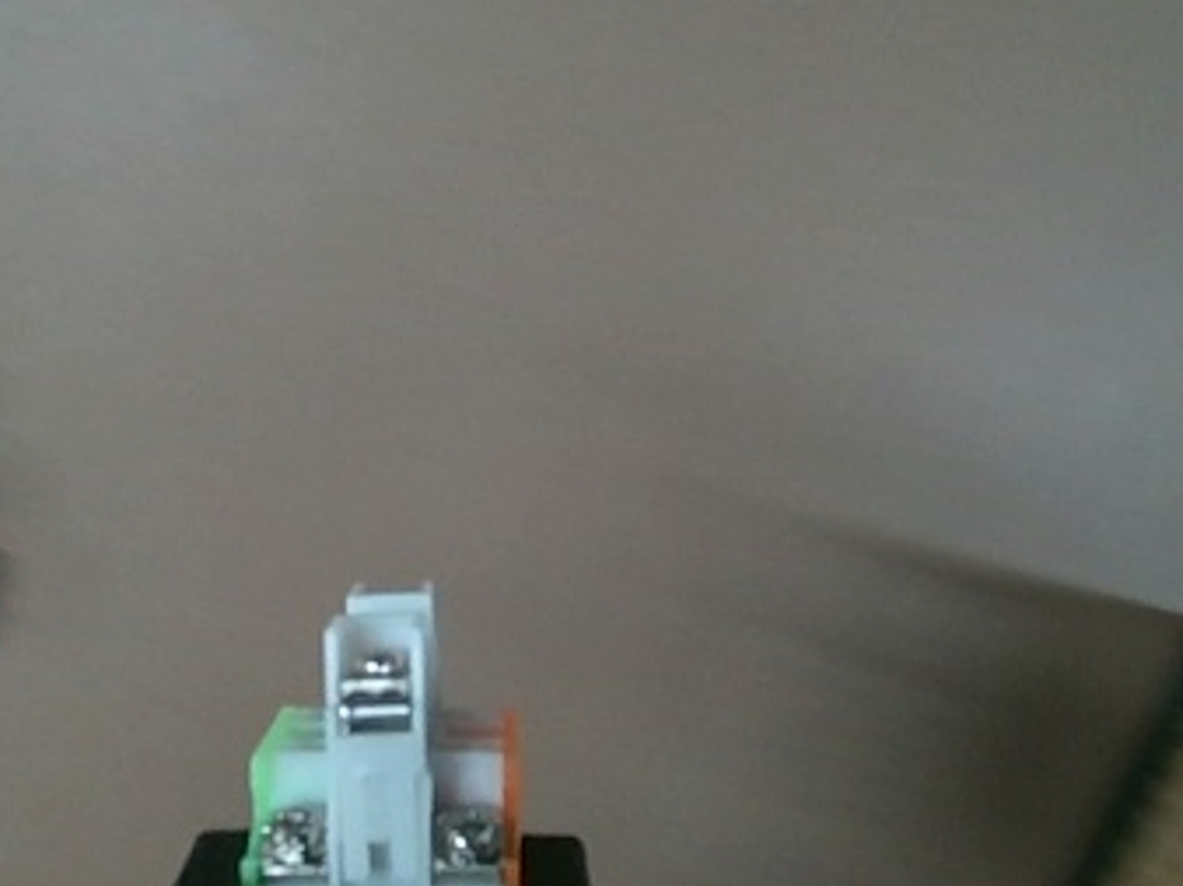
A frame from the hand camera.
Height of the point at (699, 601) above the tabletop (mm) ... 0
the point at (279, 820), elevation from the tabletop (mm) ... 316
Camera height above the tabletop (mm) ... 454
